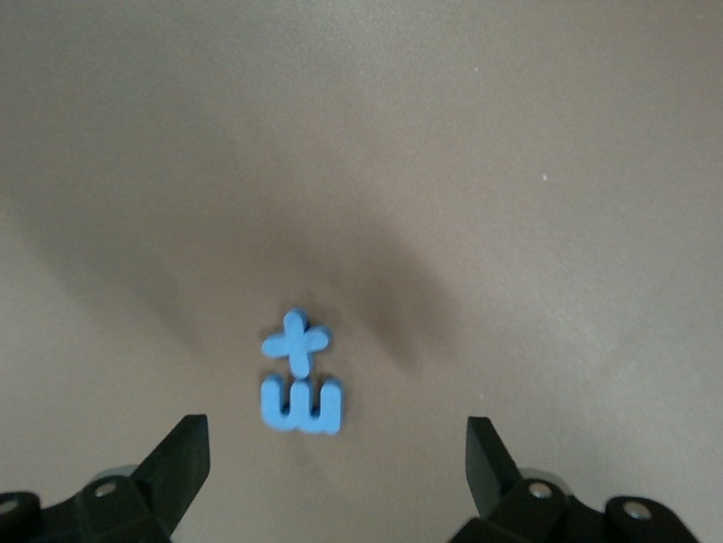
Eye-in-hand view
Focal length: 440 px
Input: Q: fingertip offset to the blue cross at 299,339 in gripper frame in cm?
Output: left by 1.8 cm / up by 3.3 cm / forward by 2.7 cm
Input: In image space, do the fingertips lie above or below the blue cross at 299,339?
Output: below
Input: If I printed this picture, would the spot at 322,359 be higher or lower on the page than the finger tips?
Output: higher
